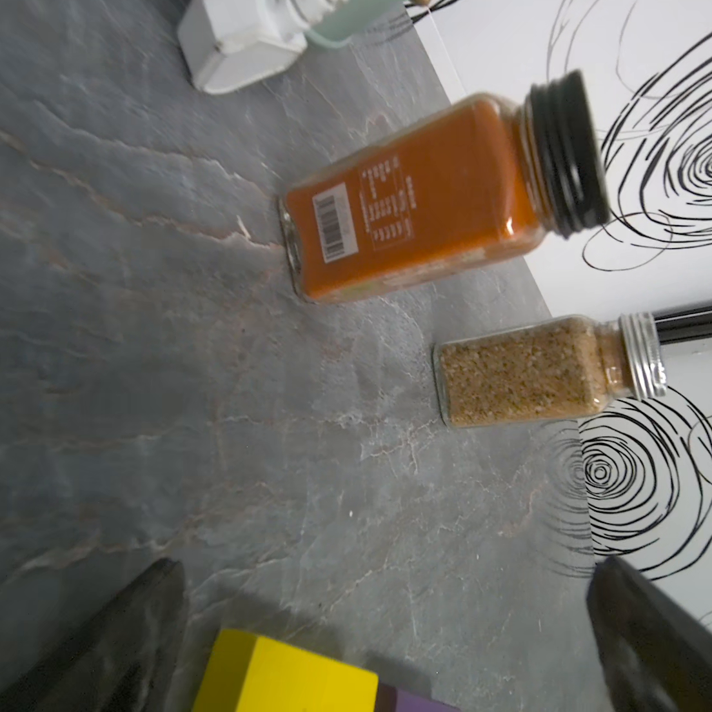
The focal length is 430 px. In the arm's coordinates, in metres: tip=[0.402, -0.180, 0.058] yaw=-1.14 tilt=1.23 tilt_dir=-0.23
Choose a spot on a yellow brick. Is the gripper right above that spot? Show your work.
Yellow brick: pixel (262, 676)
Where the gripper would land: (226, 563)
Error right in the picture ≈ 0.002 m
Error up in the picture ≈ -0.023 m
Picture right, in the arm's axes = (cos(yaw), sin(yaw)) = (cos(-1.14), sin(-1.14)) = (0.418, -0.909)
Picture up, in the arm's axes = (-sin(yaw), cos(yaw)) = (0.909, 0.418)
Move = error right * picture right + error up * picture up = 0.002 * (0.418, -0.909) + (-0.023) * (0.909, 0.418) = (-0.020, -0.011) m
Target = tip + move = (0.402, -0.180) + (-0.020, -0.011) = (0.382, -0.191) m
Length of the move = sqrt((-0.020)^2 + (-0.011)^2) = 0.023 m
Lined up (within 0.02 m)? 0.023 >= 0.02, so no
